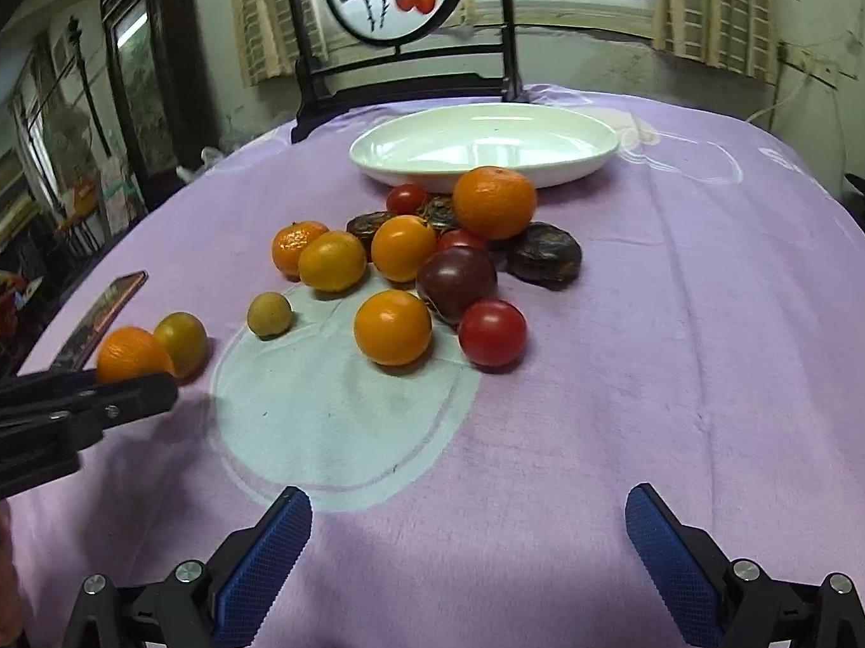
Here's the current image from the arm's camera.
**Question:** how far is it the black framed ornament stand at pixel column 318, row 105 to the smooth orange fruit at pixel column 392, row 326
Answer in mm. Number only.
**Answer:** 611

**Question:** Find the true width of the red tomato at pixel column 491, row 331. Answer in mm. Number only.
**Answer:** 30

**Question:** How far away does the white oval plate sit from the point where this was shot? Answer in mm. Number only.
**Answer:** 344

